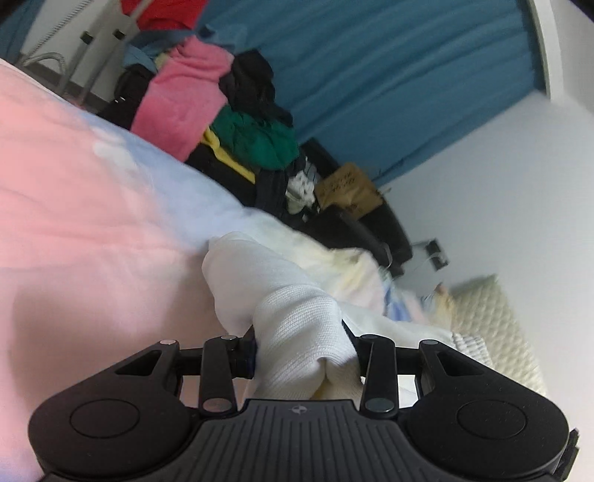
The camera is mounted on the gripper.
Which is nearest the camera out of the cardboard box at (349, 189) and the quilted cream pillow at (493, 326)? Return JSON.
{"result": "quilted cream pillow"}
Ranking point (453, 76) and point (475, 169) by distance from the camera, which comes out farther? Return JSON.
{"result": "point (475, 169)"}
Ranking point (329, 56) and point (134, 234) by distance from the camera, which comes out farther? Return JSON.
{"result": "point (329, 56)"}
